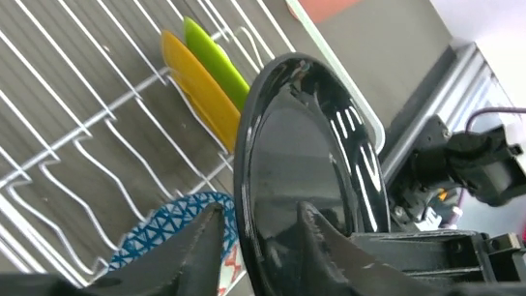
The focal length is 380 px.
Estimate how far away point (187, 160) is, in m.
0.389
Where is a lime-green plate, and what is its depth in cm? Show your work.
Location: (218, 61)
Edge pixels: (207, 69), (226, 53)
Span in pixels = √((226 − 207)² + (69 − 53)²) = 25 px
True span ≈ 1.8 cm
Distance = focal length × true span ÷ span in pixels = 380 × 1.8 ÷ 25 = 27.4 cm
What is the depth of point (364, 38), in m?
0.558
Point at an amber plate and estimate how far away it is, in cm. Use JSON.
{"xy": [198, 90], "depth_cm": 28.2}
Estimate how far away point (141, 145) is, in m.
0.373
